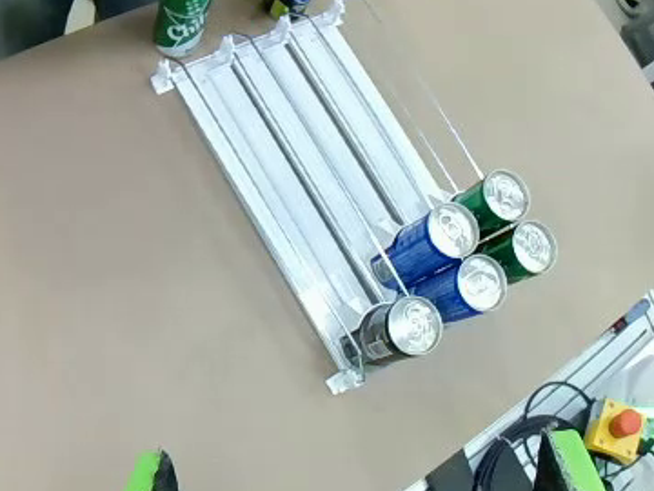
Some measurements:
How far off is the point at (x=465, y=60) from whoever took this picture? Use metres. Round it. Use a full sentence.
The depth of the point at (x=465, y=60) is 0.83 m.
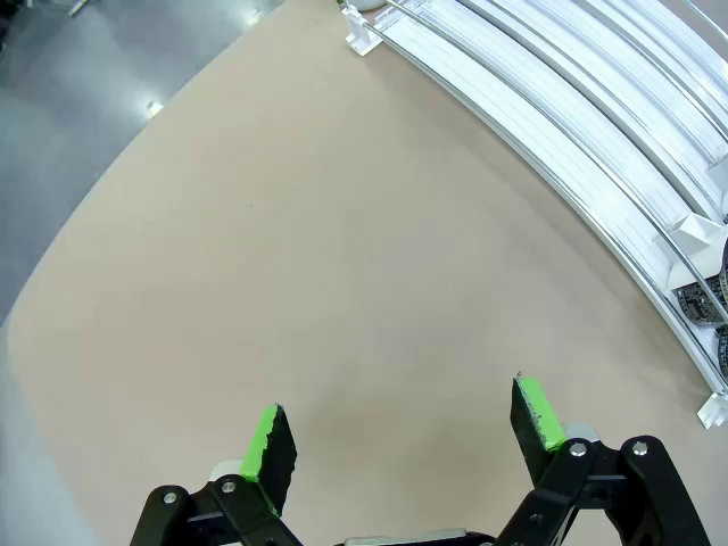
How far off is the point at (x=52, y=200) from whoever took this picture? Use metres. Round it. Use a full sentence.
The depth of the point at (x=52, y=200) is 1.49 m.
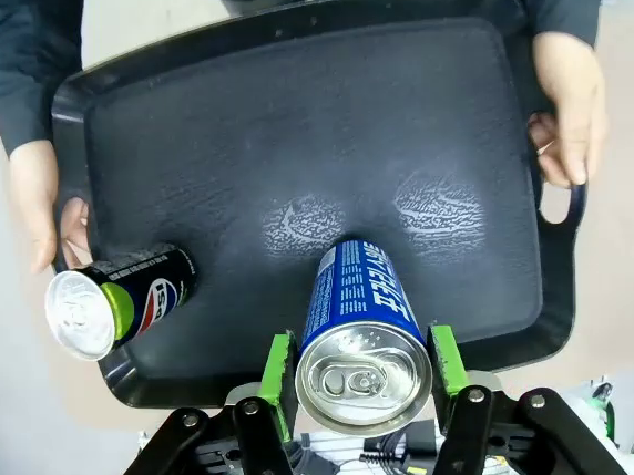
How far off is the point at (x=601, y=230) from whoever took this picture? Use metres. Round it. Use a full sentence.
The depth of the point at (x=601, y=230) is 0.49 m.
